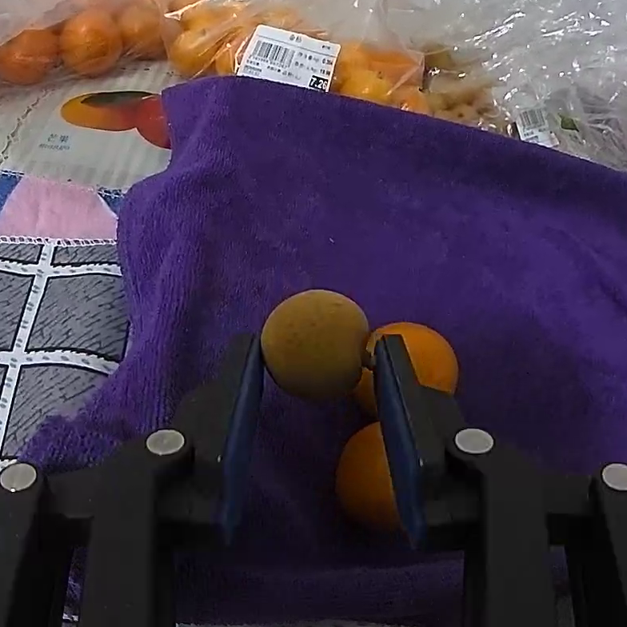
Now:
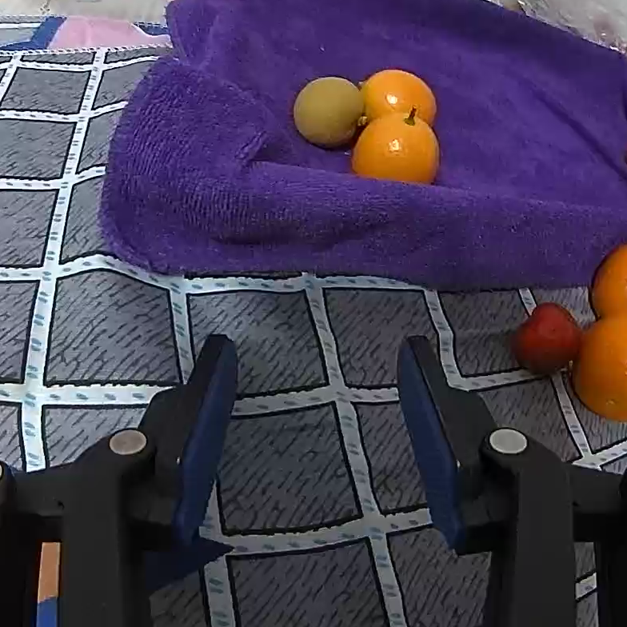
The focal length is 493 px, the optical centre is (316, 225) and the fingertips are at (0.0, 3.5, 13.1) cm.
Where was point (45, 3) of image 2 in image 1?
[4, 148]
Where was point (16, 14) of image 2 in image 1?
out of view
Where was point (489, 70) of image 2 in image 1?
[541, 244]
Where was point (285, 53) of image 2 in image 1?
[277, 266]
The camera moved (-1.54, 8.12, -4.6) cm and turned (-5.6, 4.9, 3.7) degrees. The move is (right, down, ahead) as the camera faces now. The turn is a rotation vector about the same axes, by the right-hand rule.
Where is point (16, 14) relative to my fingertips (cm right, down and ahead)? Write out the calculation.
Same point in image 1: out of view, so can't triangulate
Estimated depth ≈ 21.9 cm
Right of the camera ≈ -16.8 cm
Down from the camera ≈ -11.8 cm
From the fingertips = (right, down, depth) - fingertips = (-16.8, -11.8, 21.9) - (0.0, 3.5, 13.1) = (-16.8, -15.3, 8.8) cm
Between the fingers? no
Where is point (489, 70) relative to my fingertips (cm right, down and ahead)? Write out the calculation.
Same point in image 1: (541, 244)
Lens distortion: too large to triangulate
Estimated depth ≈ 30.0 cm
Right of the camera ≈ 11.4 cm
Down from the camera ≈ -10.2 cm
From the fingertips = (right, down, depth) - fingertips = (11.4, -10.2, 30.0) - (0.0, 3.5, 13.1) = (11.4, -13.7, 16.9) cm
Between the fingers? no
